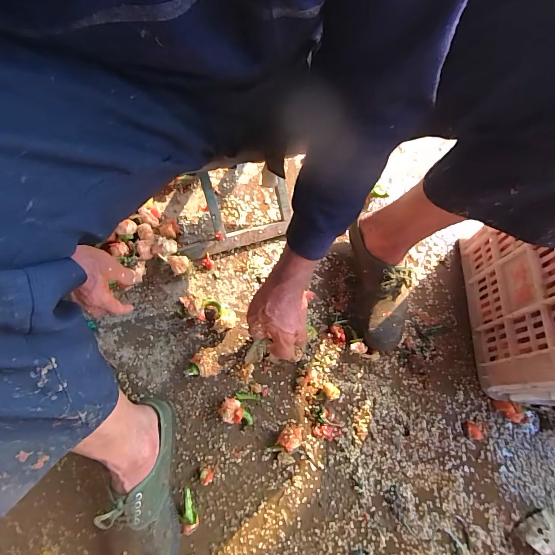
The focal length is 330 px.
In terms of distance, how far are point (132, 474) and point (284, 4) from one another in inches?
20.55

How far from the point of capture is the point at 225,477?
0.517 metres

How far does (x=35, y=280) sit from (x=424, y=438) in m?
0.578

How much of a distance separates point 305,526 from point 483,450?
307 mm

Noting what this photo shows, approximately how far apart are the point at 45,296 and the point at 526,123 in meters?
0.394

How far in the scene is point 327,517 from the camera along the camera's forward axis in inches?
19.58

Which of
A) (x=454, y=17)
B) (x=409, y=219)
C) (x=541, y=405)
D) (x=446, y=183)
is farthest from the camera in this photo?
(x=541, y=405)

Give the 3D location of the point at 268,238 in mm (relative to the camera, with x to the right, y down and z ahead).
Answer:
(-17, -79, 663)

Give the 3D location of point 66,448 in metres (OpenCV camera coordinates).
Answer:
(-0.203, 0.165, 0.316)

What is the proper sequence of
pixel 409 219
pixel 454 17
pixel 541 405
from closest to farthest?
1. pixel 454 17
2. pixel 409 219
3. pixel 541 405

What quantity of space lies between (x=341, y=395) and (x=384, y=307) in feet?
0.551

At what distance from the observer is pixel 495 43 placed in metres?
0.277

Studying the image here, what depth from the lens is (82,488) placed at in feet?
1.656

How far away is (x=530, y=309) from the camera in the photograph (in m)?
0.481

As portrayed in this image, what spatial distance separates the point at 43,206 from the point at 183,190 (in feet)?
1.676

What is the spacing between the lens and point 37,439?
0.940 ft

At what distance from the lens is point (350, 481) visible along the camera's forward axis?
0.514 metres

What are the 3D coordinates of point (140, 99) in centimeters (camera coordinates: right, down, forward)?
(-12.2, -15.9, 29.4)

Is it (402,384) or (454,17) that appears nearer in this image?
(454,17)

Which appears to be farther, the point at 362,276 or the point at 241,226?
the point at 241,226

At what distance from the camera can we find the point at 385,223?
546 mm

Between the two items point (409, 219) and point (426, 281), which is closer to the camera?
point (409, 219)

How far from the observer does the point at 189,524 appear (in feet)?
1.553
